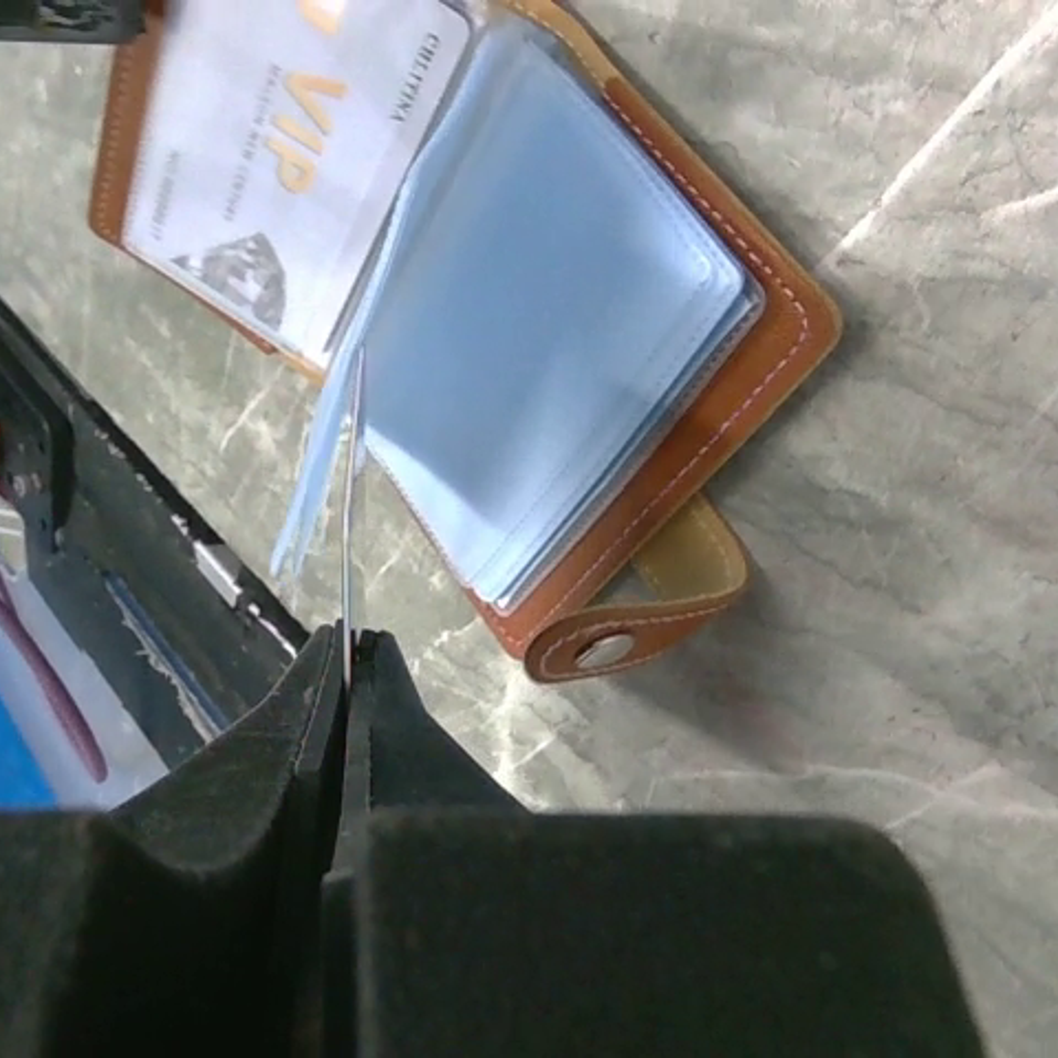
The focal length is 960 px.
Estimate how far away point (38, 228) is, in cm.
38.3
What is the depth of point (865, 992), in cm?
2.9
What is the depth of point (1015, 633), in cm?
13.3
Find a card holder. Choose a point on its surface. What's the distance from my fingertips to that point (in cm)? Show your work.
Where the fingertips would meet: pixel (355, 645), depth ≈ 14.9 cm
Card holder: pixel (688, 325), depth ≈ 14.9 cm
Ahead = object depth - fingertip depth = 14.9 - 14.9 = 0.0 cm
Right of the fingertips ≈ 5.2 cm
Down from the fingertips ≈ -5.0 cm
Straight-line distance = √(ahead² + right² + down²) = √(0.0² + 5.2² + (-5.0)²) = 7.2 cm
